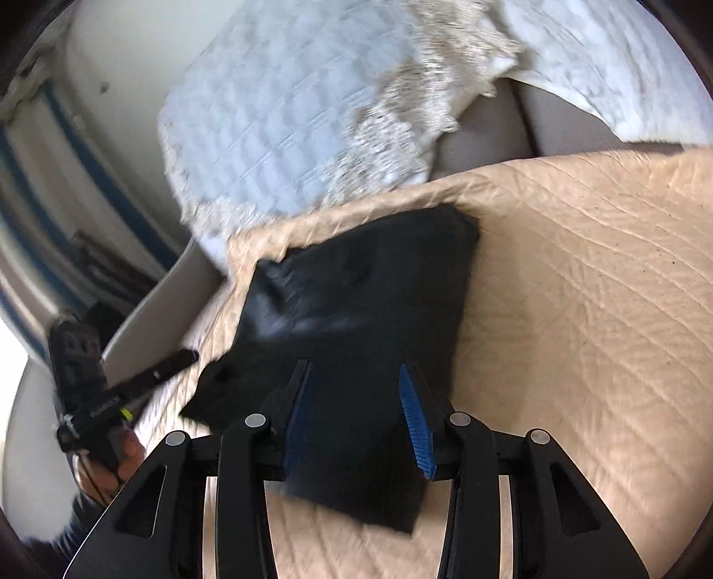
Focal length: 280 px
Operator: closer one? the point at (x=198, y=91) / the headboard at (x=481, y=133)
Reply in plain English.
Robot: The headboard at (x=481, y=133) sits closer.
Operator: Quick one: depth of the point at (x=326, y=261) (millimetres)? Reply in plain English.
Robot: It's about 236 mm away.
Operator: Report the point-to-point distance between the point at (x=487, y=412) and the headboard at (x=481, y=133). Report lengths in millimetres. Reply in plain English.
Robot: ~279 mm
